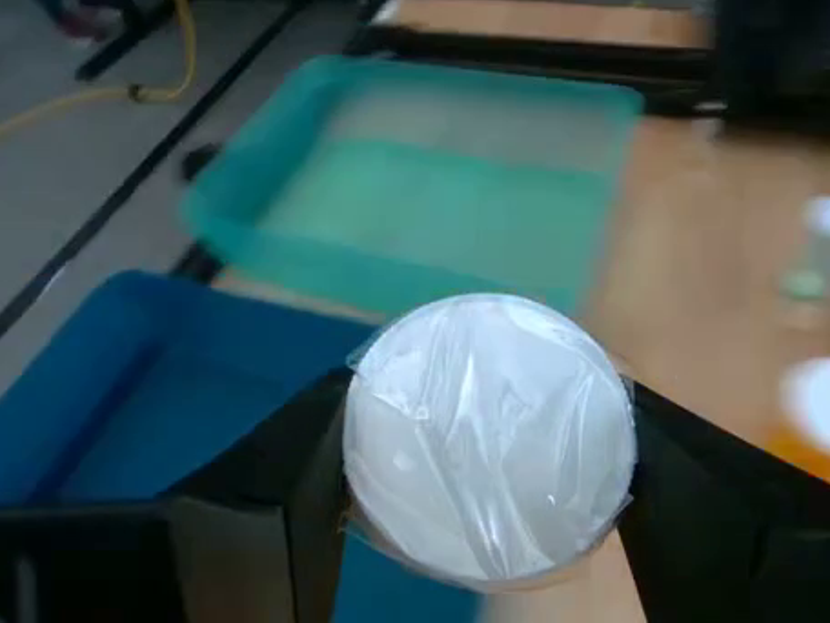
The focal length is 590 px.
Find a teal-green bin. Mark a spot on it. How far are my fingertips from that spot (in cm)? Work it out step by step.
Where the fingertips would meet: pixel (489, 405), depth ≈ 11.0 cm
Teal-green bin: pixel (412, 186), depth ≈ 45.6 cm
Ahead = object depth − fingertip depth = 45.6 − 11.0 = 34.6 cm
Right of the fingertips ≈ -2.7 cm
Down from the fingertips ≈ -10.8 cm
Total distance = √(ahead² + right² + down²) = √(34.6² + (-2.7)² + (-10.8)²) = 36.3 cm
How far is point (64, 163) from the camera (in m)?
1.914
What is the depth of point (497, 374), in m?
0.096
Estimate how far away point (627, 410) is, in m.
0.091
